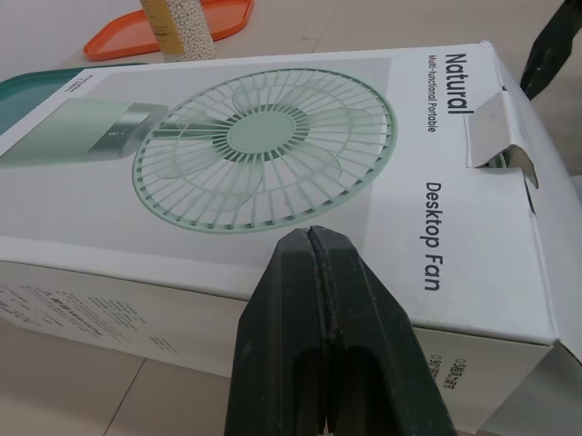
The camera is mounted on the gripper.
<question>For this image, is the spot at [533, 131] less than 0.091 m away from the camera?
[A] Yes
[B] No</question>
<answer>B</answer>
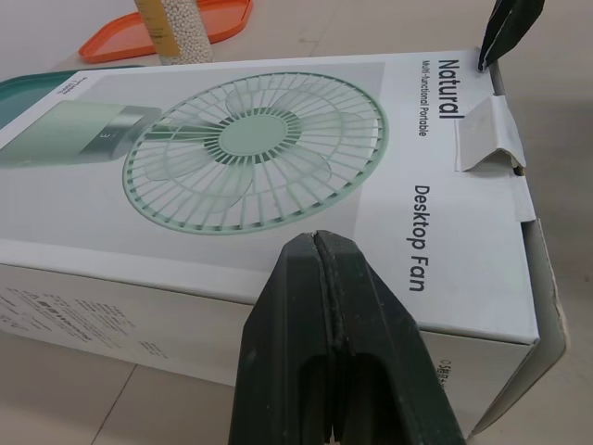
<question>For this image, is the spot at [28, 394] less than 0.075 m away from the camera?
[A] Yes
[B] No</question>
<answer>B</answer>
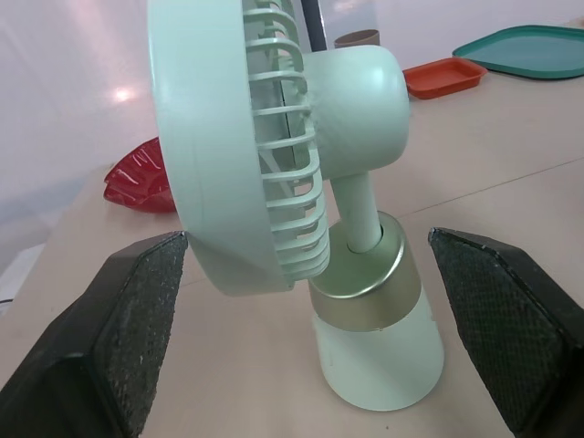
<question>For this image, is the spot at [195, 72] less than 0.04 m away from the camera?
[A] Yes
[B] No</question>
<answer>B</answer>
